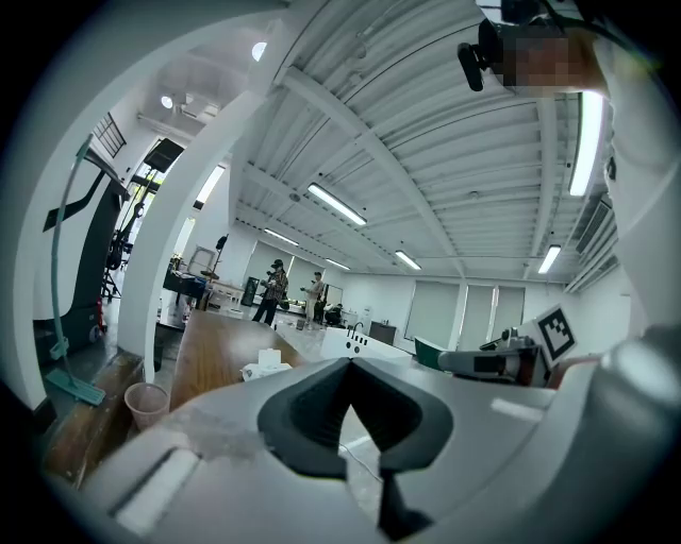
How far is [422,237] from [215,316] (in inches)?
144.93

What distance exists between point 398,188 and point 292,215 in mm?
2860

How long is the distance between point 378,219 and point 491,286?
3772 mm

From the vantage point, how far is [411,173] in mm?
1854

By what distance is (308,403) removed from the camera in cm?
6.4

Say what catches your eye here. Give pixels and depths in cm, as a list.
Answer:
- pack [264, 368]: 48.6 cm

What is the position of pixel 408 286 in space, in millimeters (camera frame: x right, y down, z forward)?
(2104, 363, 5108)

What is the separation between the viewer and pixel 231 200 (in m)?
3.287

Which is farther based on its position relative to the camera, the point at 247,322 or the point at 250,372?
the point at 247,322

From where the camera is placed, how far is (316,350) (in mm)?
3124

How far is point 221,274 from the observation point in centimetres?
489.8

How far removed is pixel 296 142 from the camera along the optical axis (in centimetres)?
181.1

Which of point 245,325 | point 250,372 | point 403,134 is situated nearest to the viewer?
point 250,372

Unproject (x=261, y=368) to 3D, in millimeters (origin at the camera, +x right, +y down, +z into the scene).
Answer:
(-292, 326, 478)

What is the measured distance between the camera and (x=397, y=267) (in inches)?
188.16

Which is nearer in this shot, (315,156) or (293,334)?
(315,156)

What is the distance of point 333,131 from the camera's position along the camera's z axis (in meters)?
1.545

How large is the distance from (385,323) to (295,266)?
370.7cm
